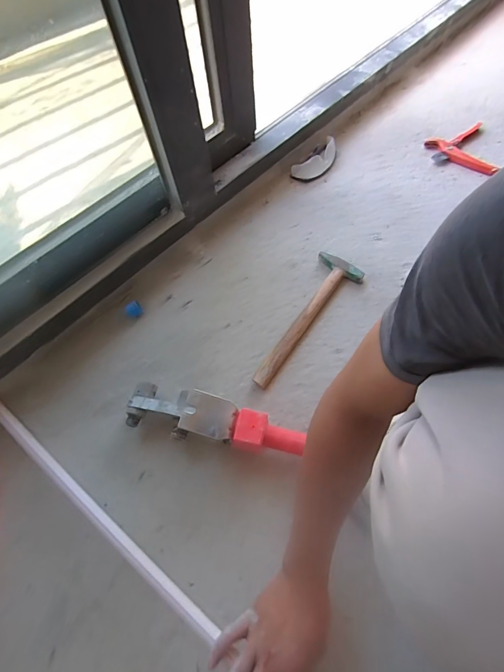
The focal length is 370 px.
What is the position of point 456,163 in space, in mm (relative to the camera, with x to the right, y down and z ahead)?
(505, -427, 853)

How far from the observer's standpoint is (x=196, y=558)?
0.575m

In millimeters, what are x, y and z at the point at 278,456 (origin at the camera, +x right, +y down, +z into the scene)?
(43, 183, 593)

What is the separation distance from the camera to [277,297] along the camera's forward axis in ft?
2.412

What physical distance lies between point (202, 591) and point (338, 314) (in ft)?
1.597

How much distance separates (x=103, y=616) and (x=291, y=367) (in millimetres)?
440

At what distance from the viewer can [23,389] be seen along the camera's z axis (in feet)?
2.129

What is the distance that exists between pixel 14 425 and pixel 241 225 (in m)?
0.554

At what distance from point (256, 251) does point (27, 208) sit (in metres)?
0.581

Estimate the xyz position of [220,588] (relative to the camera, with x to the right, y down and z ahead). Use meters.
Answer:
(-0.042, 0.351, 0.560)

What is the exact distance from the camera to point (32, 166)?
37.72 inches

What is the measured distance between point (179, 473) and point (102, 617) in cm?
19.7

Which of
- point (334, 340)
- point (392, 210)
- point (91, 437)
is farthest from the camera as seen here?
point (392, 210)

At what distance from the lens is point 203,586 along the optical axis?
0.559 metres

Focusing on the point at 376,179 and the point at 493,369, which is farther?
the point at 376,179

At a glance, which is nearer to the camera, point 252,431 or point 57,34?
point 252,431

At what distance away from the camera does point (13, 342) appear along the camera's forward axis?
63.9 centimetres

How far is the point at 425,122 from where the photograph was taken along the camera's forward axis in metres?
0.920

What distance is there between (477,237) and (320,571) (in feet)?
1.368

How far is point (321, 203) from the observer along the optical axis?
83.9cm

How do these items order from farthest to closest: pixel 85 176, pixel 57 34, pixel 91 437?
pixel 57 34, pixel 85 176, pixel 91 437

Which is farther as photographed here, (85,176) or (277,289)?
(85,176)

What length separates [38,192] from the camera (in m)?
0.932
